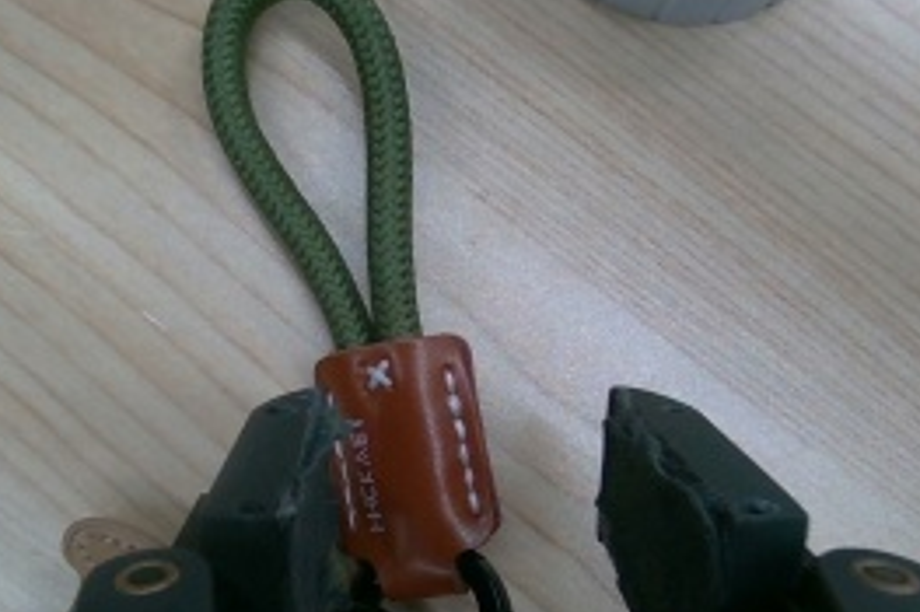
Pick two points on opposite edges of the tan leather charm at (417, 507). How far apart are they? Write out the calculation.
Actual size ≈ 3.7 cm
Opposite edges: (390, 345), (433, 596)
Apparent size = √((433 − 390)² + (596 − 345)²) = 255 px
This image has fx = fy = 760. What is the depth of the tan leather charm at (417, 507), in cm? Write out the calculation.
Distance = focal length × actual size / apparent size = 760 × 3.7 / 255 = 11.0 cm
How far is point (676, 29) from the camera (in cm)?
13.1
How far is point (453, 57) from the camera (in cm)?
13.0
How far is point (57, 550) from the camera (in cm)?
12.4
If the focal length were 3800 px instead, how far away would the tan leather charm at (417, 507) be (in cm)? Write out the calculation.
Distance = focal length × actual size / apparent size = 3800 × 3.7 / 255 = 55.1 cm
